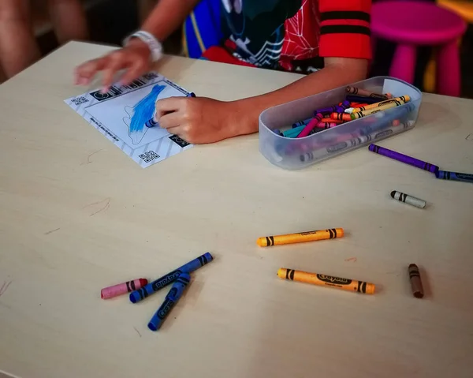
Is the camera more than 400 millimetres away from the blue crayon at x=169, y=278?
a) No
b) Yes
b)
From the camera's point of view, which is nearer: the purple crayon at x=404, y=159 or the pink crayon at x=123, y=288?
a) the pink crayon
b) the purple crayon
a)
Identify whichever of the orange crayon at x=327, y=281 and the white beaded bracelet lies farther from the camera.
a) the white beaded bracelet
b) the orange crayon
a)
What is the distance between the clear plastic crayon box at x=338, y=133 and the orange crayon at x=327, y=281, measured point to point?
a) 192 millimetres
b) 387 millimetres
a)
In this image, which is closer: the clear plastic crayon box or the point at x=250, y=308?
a) the point at x=250, y=308
b) the clear plastic crayon box
a)
Find the real distance, not the image one, between the point at x=173, y=260 and the pink crayon at x=123, y=288.
a) 54 millimetres
b) 24 millimetres
a)
Depth check: is the point at x=377, y=88 in front of the point at x=173, y=260 from the camera's point of view?
a) Yes
b) No
b)
Tell me how far into the scene the point at x=336, y=85 sits, measured from the camera.
a) 283 millimetres
b) 813 millimetres
c) 479 millimetres
d) 167 millimetres
b)
